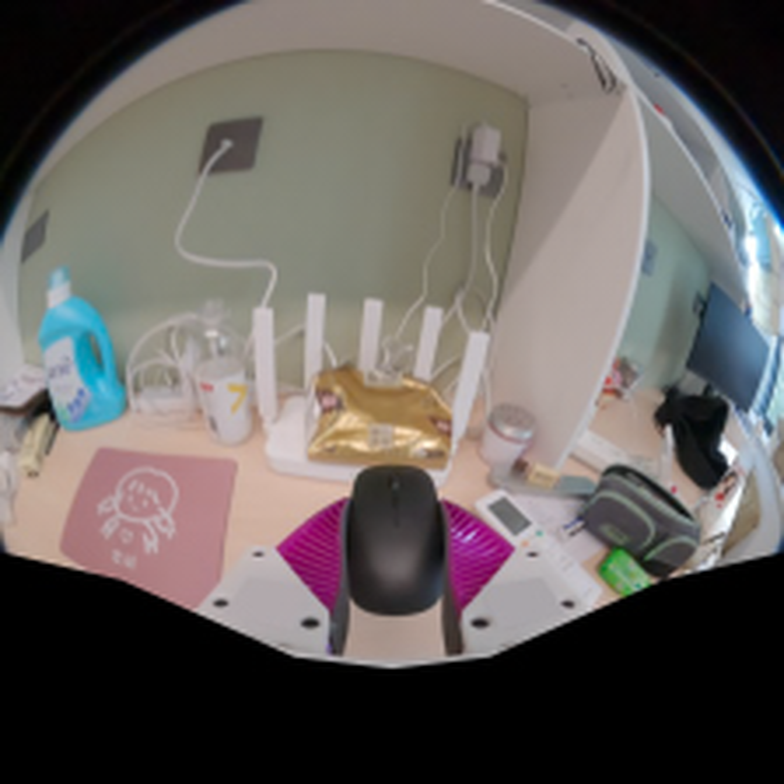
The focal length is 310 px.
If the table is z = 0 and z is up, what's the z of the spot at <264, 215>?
11.2 inches

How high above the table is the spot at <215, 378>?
4.2 inches

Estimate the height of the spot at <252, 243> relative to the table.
9.6 inches

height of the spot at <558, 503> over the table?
0.0 inches

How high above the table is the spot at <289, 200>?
12.1 inches

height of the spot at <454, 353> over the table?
3.1 inches

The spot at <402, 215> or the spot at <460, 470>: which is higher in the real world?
the spot at <402, 215>

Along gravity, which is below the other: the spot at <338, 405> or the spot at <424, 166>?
the spot at <338, 405>

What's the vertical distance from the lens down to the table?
11.1 inches

